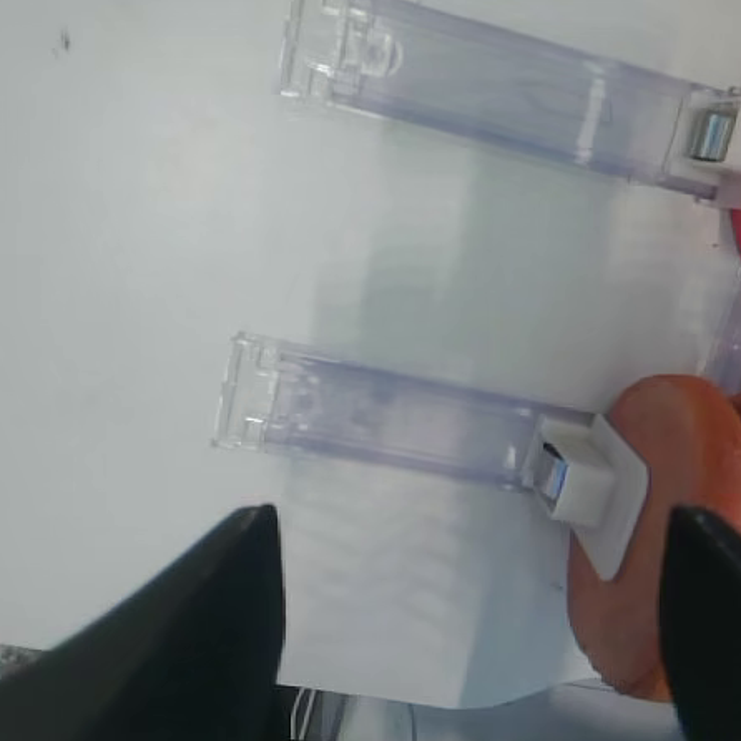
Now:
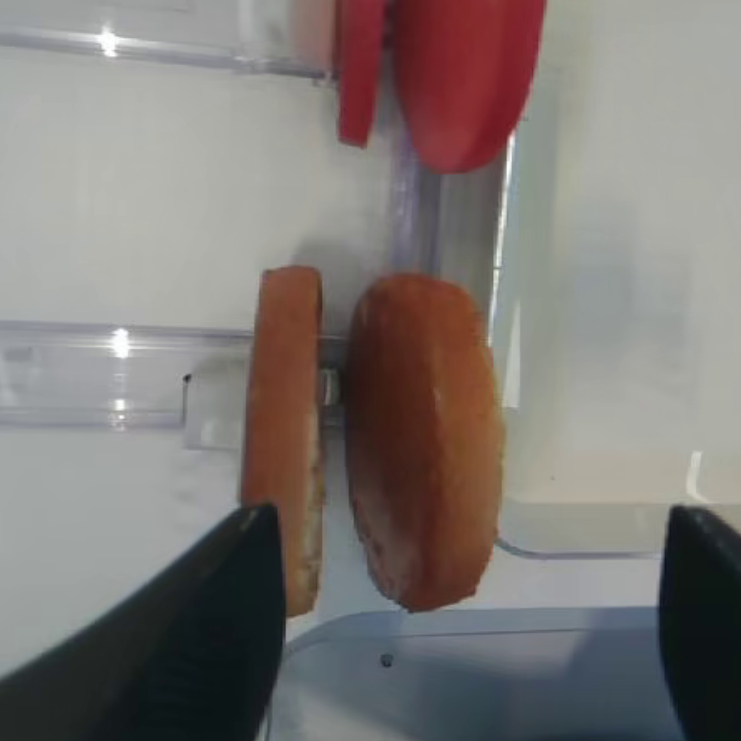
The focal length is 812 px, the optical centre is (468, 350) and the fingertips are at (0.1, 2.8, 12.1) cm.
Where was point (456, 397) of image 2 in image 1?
out of view
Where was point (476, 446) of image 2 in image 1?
out of view
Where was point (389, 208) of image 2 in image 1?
[730, 317]
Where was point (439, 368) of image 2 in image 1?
out of view
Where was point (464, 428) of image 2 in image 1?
out of view
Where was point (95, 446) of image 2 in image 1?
[428, 490]
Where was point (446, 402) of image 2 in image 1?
out of view
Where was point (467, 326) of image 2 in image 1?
out of view
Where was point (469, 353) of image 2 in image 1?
out of view
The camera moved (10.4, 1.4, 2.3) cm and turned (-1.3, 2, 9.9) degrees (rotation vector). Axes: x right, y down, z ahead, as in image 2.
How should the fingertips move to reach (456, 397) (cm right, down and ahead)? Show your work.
Match in image 1: out of view, so can't triangulate
Estimated depth ≈ 19.0 cm
Right of the camera = (x - centre x) * depth / focal length = (456 - 468) * 19.0 / 812 = -0.3 cm
Down from the camera = (y - centre y) * depth / focal length = (397 - 350) * 19.0 / 812 = 1.1 cm
Offset = (right, down, depth) - fingertips = (-0.3, 1.1, 19.0) - (0.1, 2.8, 12.1) = (-0.4, -1.7, 6.9) cm
Would the fingertips close on that exact spot? no
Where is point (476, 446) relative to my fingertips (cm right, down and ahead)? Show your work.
Match in image 1: out of view, so can't triangulate
Estimated depth ≈ 19.0 cm
Right of the camera = (x - centre x) * depth / focal length = (476 - 468) * 19.0 / 812 = 0.2 cm
Down from the camera = (y - centre y) * depth / focal length = (446 - 350) * 19.0 / 812 = 2.2 cm
Offset = (right, down, depth) - fingertips = (0.2, 2.2, 19.0) - (0.1, 2.8, 12.1) = (0.1, -0.6, 6.9) cm
Would the fingertips close on that exact spot? no
